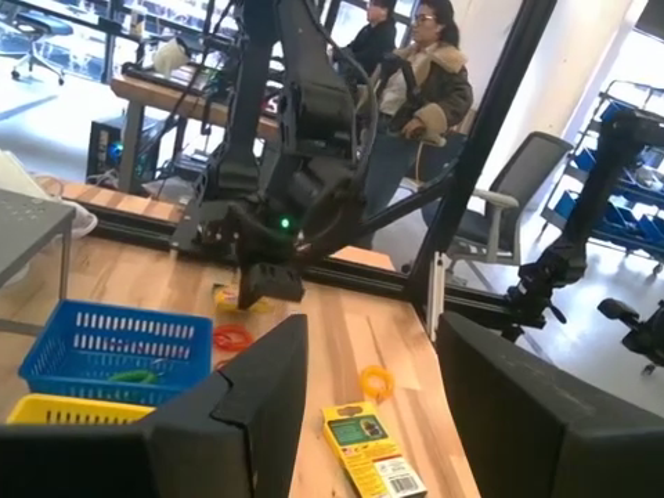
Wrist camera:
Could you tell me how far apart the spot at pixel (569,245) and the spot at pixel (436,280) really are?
25.3 centimeters.
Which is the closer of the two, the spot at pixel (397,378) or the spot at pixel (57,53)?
The spot at pixel (397,378).
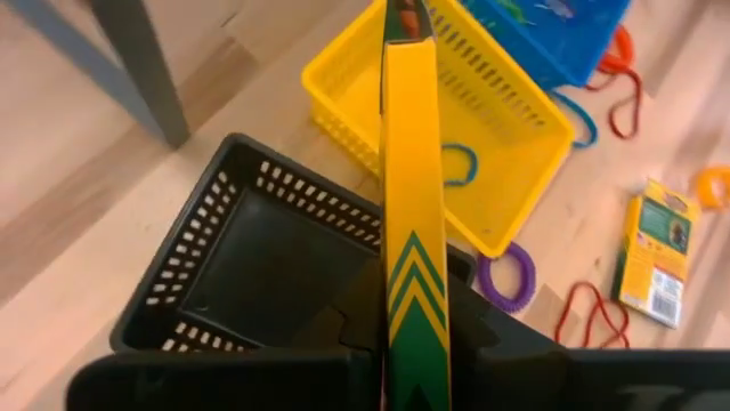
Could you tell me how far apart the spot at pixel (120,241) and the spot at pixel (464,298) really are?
20.6 centimeters.
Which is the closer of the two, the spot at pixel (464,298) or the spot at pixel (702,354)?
The spot at pixel (702,354).
